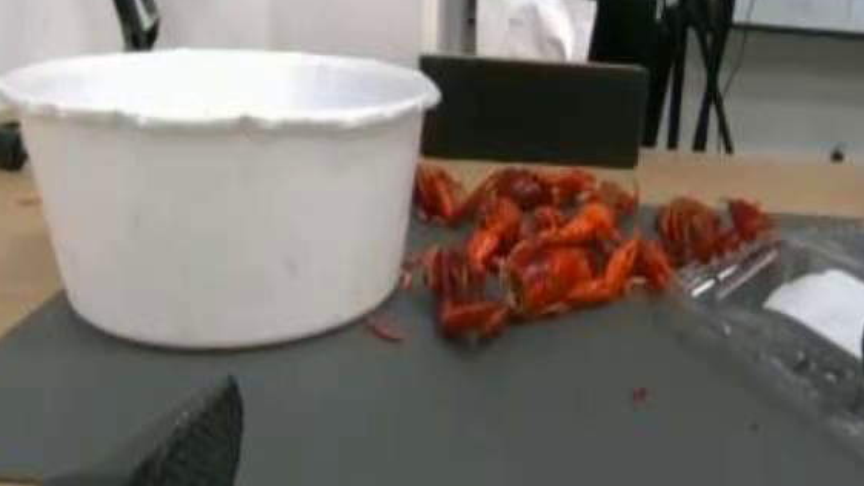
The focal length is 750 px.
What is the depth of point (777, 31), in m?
2.54
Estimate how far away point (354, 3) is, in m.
0.80
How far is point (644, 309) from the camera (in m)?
0.44
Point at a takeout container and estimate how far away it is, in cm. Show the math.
Position in the image: (226, 188)
Endpoints: (42, 198), (409, 198)
Span in pixels = 409 - 42 = 367 px
Physical span ≈ 18.0 cm
Distance from the camera = focal length · physical span / span in pixels = 750 · 18.0 / 367 = 36.8 cm
